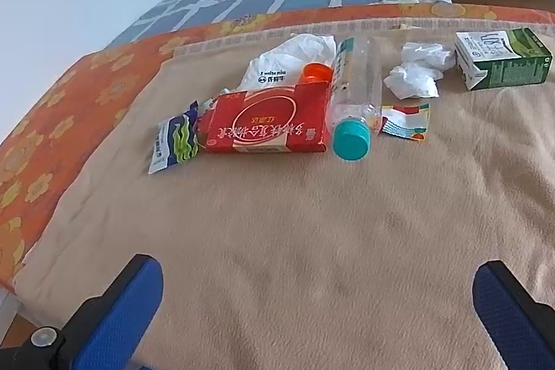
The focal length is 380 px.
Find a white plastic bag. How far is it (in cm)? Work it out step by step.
Location: (288, 58)
Opposite edges: (238, 86), (335, 41)
Size in pixels = sqrt((335 - 238)**2 + (86 - 41)**2) = 107 px
Actual size ~ 13.8 cm
Depth = focal length * actual size / size in pixels = 380 * 13.8 / 107 = 49.0 cm
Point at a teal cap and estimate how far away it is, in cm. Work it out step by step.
Location: (351, 139)
Opposite edges: (351, 118), (351, 161)
Size in pixels = 161 - 118 = 43 px
Actual size ~ 3.7 cm
Depth = focal length * actual size / size in pixels = 380 * 3.7 / 43 = 32.7 cm
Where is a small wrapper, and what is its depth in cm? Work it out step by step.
Location: (405, 120)
Opposite edges: (380, 122), (428, 122)
Size in pixels = 428 - 380 = 48 px
Actual size ~ 5.0 cm
Depth = focal length * actual size / size in pixels = 380 * 5.0 / 48 = 39.6 cm
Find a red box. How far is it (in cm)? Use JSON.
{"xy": [270, 123], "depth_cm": 40.1}
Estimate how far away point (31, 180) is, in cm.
53.2
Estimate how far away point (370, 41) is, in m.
0.53
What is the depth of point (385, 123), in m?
0.39
